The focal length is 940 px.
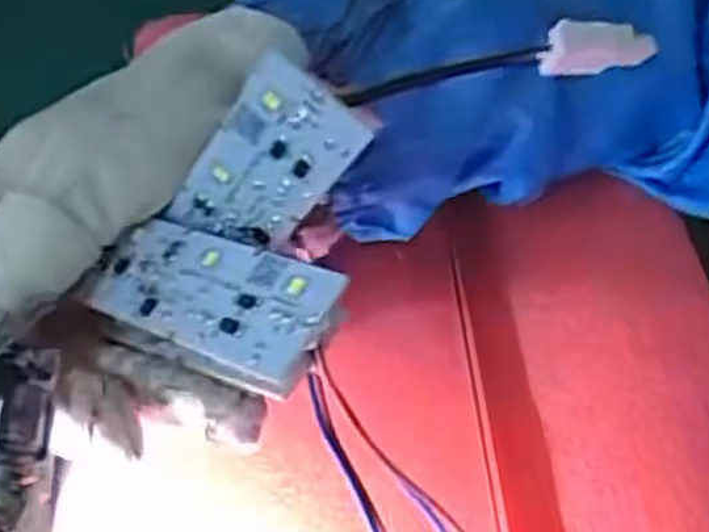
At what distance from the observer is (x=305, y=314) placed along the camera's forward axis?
173 millimetres

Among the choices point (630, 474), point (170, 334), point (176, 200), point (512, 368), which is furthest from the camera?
point (512, 368)

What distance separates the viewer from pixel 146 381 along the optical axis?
19.0 cm

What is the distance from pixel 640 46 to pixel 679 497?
11.1 cm

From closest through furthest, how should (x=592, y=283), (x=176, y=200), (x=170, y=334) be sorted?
(x=170, y=334) < (x=176, y=200) < (x=592, y=283)

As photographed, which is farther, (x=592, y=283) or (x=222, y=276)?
(x=592, y=283)

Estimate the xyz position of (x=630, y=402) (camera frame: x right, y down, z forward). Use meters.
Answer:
(0.077, 0.038, 0.267)

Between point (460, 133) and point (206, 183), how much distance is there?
0.099 meters

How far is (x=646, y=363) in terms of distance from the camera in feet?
0.909

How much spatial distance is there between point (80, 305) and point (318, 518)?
3.21 inches

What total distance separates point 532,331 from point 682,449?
2.13 inches

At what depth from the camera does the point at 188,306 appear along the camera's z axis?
0.185m

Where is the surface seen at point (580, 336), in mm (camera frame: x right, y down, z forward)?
(67, 21, 284)

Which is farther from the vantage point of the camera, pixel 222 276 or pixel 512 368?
pixel 512 368

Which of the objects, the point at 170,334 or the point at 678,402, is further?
the point at 678,402

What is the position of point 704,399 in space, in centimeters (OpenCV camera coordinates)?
(9.7, 3.7, 26.6)

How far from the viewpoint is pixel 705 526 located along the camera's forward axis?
0.778 ft

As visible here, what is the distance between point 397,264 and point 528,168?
5.0 cm

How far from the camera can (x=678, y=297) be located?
0.968 feet

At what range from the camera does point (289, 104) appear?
176 millimetres

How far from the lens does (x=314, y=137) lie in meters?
0.179

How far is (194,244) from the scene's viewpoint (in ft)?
0.649

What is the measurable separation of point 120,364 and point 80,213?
0.033 meters
